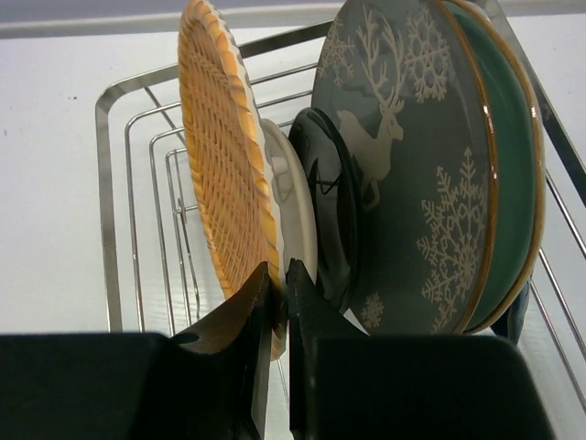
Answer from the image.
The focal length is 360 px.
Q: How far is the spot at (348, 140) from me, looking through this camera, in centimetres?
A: 27 cm.
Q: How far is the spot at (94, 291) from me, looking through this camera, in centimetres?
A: 34 cm.
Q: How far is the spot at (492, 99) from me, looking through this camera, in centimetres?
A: 13 cm.
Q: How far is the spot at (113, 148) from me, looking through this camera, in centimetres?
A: 39 cm.
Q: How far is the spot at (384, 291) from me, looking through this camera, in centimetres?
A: 23 cm.
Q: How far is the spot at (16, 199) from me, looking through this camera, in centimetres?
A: 38 cm.
